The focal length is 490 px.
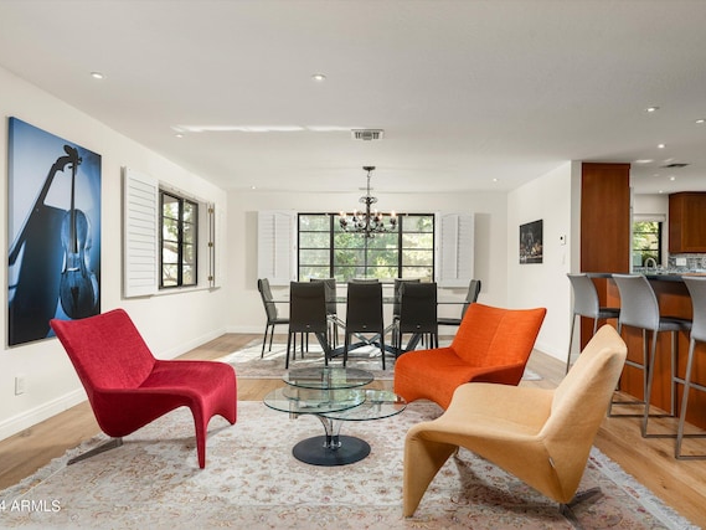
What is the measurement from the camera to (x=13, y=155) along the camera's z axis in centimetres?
322

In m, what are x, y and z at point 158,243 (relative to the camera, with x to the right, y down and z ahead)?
(-2.14, -0.23, 5.42)

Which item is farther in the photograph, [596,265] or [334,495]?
[596,265]

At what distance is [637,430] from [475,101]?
101 inches

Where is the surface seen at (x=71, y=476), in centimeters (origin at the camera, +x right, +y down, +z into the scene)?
(-145, 109, 256)

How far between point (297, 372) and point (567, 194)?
13.3 feet

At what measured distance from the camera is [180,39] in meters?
2.70

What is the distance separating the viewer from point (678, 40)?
260 cm

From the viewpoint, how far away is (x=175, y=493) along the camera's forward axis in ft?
7.75

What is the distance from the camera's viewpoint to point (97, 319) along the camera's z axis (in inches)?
118

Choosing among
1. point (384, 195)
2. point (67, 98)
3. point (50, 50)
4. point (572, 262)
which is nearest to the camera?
point (50, 50)

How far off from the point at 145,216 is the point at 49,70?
2010mm

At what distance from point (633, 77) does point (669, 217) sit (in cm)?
598

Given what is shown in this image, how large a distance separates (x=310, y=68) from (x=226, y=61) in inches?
20.3

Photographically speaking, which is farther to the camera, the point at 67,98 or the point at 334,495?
the point at 67,98

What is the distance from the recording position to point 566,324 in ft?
18.2

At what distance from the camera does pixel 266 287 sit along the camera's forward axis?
603 cm

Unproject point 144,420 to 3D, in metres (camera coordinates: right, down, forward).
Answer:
(-1.13, 0.84, 2.68)

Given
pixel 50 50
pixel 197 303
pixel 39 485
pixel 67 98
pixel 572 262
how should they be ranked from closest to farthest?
pixel 39 485 → pixel 50 50 → pixel 67 98 → pixel 572 262 → pixel 197 303

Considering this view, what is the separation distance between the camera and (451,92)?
3434 mm

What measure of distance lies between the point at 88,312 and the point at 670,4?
4.41 m

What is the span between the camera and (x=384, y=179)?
681cm
